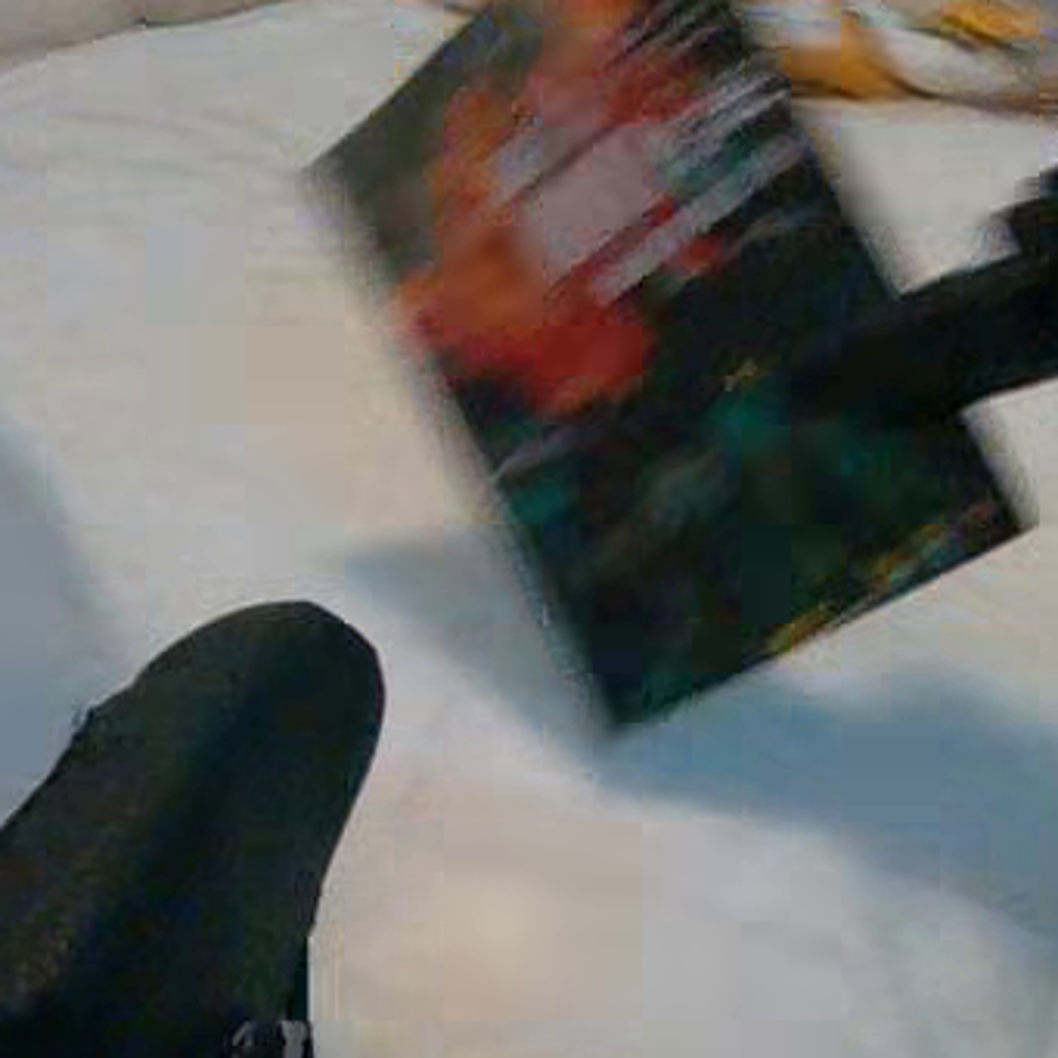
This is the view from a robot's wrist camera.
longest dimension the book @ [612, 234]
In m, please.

That's around 0.19m.

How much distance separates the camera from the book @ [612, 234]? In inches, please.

The book @ [612, 234] sits about 13in away.

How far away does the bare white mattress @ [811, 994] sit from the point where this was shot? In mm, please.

Around 354mm.

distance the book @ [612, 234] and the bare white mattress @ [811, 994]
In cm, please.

Looks like 22cm.

